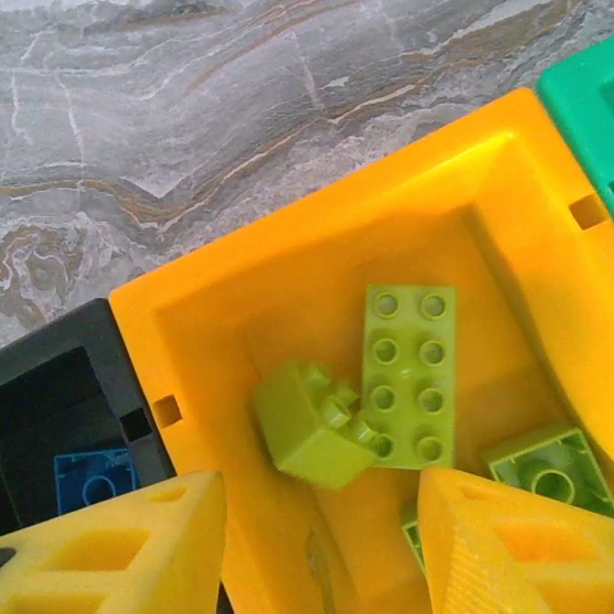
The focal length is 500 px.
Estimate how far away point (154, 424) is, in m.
0.13
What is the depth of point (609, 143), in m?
0.12
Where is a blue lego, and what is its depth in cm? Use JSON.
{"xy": [95, 477], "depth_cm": 18.5}
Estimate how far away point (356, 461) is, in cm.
16.3
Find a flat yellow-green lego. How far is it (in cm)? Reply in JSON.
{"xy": [411, 371], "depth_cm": 17.3}
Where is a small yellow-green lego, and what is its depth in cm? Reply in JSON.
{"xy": [312, 424], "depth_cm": 15.0}
